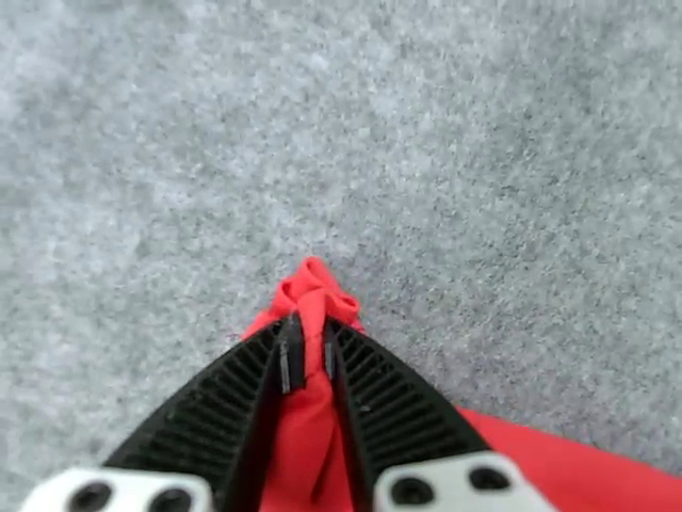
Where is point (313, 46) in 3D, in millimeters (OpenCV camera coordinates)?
(-4, -50, 120)

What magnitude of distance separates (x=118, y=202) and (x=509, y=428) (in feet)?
0.400

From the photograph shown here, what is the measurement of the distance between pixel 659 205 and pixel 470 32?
7.4 centimetres

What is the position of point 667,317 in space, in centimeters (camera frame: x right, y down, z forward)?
(10.1, 2.0, 14.5)

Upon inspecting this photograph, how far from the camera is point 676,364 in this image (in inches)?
5.80

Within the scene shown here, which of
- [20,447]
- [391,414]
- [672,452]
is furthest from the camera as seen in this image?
[672,452]

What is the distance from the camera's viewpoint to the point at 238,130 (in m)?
0.120

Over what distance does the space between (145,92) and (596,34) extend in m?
0.118

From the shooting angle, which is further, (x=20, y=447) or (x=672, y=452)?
(x=672, y=452)

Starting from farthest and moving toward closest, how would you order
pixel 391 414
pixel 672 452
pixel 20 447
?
pixel 672 452, pixel 20 447, pixel 391 414

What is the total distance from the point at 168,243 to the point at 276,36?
0.057 metres

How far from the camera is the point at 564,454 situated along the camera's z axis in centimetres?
13.7

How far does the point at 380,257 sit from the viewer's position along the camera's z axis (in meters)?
0.129

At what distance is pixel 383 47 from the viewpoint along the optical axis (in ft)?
0.403

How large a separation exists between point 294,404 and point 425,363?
3.9 cm

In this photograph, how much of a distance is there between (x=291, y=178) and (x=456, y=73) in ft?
0.167

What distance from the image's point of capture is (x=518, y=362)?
13.9 cm

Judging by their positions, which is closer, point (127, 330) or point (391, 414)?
point (391, 414)

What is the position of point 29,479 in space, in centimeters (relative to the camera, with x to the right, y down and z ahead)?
(-7.6, 5.8, 12.3)

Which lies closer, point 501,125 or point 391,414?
point 391,414

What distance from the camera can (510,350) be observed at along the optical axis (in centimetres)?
13.8

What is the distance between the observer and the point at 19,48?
0.363 feet

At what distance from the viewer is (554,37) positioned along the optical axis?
0.424 ft
